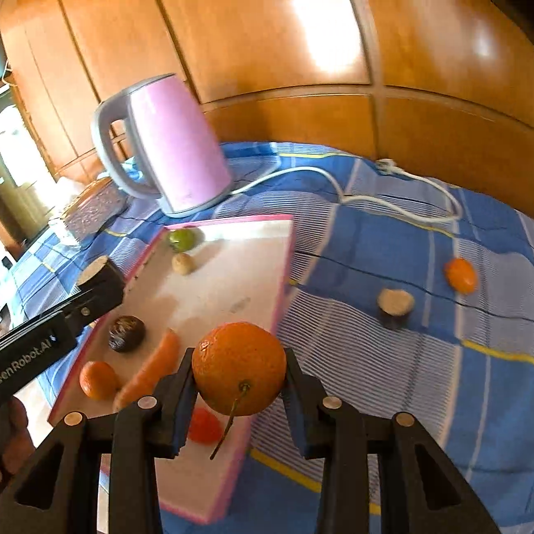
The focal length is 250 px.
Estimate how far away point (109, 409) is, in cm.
19.8
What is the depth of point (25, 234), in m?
2.796
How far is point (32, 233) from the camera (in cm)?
287.4
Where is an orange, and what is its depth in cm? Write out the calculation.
Location: (238, 358)
Edge pixels: (193, 374), (286, 364)
Apparent size = sqrt((286 - 193)^2 + (374 - 364)^2) = 94 px
Actual size ≈ 3.7 cm
Depth = focal length * actual size / apparent size = 250 * 3.7 / 94 = 9.8 cm
